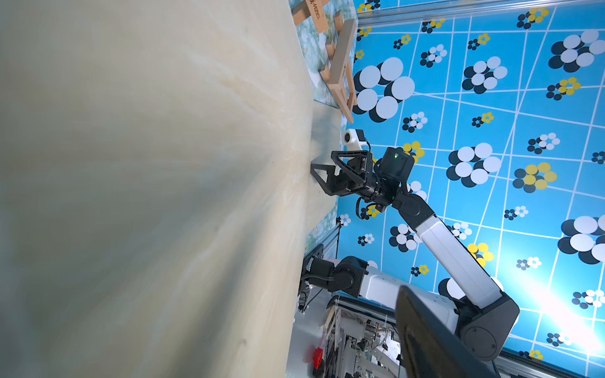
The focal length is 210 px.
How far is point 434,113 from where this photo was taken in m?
0.741

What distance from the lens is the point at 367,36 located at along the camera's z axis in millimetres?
820

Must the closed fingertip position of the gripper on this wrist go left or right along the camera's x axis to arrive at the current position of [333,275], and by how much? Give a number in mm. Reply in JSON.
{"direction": "right", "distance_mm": 52}

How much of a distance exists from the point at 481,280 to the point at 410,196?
0.636ft

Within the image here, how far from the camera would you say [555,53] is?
609 mm

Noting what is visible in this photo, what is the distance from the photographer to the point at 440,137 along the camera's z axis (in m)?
0.734

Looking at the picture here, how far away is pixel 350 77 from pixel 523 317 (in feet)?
2.826

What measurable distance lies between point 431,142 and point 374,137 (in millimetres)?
195

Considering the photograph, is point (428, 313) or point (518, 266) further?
point (518, 266)

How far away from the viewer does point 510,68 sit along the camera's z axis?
25.67 inches

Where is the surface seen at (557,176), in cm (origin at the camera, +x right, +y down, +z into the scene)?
(70.0, -0.2, 60.2)

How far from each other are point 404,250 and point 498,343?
0.417m

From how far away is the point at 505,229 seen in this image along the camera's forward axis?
2.138ft

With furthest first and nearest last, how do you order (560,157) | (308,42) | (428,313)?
(560,157), (308,42), (428,313)

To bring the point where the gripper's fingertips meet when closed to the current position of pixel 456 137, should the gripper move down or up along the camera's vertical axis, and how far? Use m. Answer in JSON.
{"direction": "up", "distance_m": 0.179}

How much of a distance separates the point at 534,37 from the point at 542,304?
74.5 cm

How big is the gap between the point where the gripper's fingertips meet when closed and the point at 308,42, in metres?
0.440

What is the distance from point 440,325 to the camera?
7.1cm

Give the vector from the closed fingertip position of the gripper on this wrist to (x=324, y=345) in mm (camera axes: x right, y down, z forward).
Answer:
(46, 570, 740)

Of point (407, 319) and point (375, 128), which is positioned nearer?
point (407, 319)

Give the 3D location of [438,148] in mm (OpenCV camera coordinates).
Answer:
(436, -95, 737)

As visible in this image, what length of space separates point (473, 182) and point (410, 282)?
395mm

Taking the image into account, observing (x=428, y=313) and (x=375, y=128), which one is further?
(x=375, y=128)

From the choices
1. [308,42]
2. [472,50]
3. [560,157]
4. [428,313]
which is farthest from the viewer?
[472,50]

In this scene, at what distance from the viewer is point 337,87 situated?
1.711 feet

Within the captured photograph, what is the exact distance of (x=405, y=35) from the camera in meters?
0.772

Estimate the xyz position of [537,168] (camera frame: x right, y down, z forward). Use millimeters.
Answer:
(663, -24, 622)
